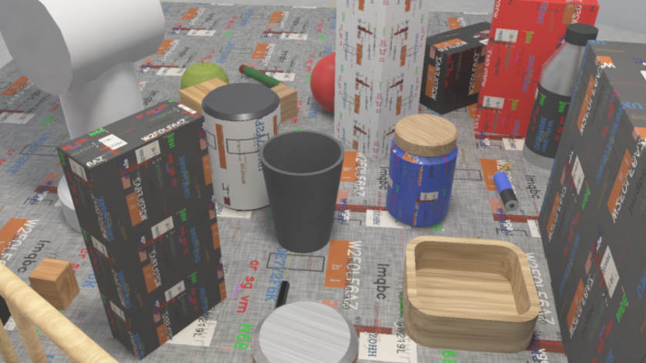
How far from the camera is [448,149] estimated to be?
52.1 centimetres

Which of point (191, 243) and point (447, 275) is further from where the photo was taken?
point (447, 275)

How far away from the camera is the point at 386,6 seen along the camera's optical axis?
56.3 cm

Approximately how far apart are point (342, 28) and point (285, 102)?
0.458ft

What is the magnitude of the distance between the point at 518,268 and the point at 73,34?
0.39 m

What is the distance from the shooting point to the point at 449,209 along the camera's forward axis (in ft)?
1.94

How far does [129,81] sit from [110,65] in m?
0.03

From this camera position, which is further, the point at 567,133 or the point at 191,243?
the point at 567,133

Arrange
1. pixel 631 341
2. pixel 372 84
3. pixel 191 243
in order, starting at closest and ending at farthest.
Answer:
1. pixel 631 341
2. pixel 191 243
3. pixel 372 84

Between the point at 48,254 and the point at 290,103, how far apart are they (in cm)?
33.3

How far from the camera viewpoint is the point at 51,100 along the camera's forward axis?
0.78m

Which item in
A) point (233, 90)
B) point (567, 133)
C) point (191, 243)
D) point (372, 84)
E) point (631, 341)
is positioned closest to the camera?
point (631, 341)

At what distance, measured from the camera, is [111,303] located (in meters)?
0.42

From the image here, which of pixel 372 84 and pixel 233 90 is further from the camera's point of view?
pixel 372 84

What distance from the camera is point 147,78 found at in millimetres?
840

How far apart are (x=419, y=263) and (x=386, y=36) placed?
0.23 metres

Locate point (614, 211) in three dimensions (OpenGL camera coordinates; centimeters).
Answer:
(18.5, -1.9, -37.3)

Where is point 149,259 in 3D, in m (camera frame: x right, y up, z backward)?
(-0.120, -0.054, -0.404)

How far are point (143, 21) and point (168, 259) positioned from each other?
204 mm

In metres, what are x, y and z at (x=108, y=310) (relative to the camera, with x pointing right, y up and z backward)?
(-0.159, -0.096, -0.434)

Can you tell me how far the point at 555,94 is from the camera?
0.61 m

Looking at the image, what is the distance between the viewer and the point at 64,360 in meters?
0.44

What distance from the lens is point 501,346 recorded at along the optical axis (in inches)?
17.38
